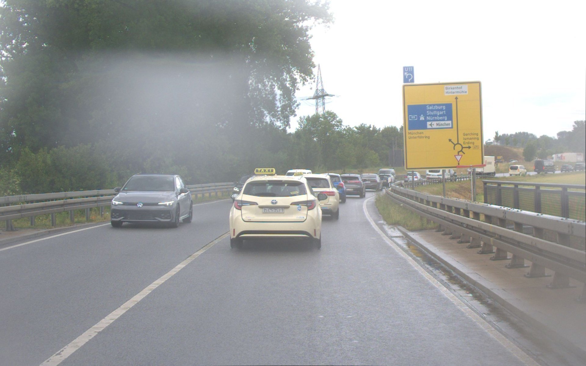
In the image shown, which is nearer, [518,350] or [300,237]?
[518,350]

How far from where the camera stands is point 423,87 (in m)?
54.3

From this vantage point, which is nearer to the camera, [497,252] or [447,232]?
[497,252]

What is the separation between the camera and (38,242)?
2175 cm

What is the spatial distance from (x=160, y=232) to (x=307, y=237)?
24.3ft

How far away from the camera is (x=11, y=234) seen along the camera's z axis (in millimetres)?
23349

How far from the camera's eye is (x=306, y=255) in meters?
19.2

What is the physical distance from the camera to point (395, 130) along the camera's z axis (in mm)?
54481

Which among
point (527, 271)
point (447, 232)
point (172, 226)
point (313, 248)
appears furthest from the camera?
point (172, 226)

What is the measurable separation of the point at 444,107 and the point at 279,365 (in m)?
46.8

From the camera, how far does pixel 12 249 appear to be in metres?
20.1

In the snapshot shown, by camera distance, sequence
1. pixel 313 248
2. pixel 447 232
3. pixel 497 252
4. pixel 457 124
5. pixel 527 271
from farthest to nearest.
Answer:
pixel 457 124
pixel 447 232
pixel 313 248
pixel 497 252
pixel 527 271

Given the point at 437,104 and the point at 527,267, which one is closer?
the point at 527,267

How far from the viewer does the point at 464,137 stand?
2132 inches

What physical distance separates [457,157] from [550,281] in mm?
41135

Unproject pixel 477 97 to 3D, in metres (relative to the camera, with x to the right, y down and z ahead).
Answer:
(9.62, -4.21, 54.04)

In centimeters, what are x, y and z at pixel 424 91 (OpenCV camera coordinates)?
(690, -454, 5431)

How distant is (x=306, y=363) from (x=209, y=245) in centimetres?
1322

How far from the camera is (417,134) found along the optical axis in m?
54.4

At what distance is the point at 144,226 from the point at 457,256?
12380 millimetres

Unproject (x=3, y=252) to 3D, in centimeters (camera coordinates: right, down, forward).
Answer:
(-531, 134, 1934)

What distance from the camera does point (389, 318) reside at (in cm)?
1099

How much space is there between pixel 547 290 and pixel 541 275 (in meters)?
1.17
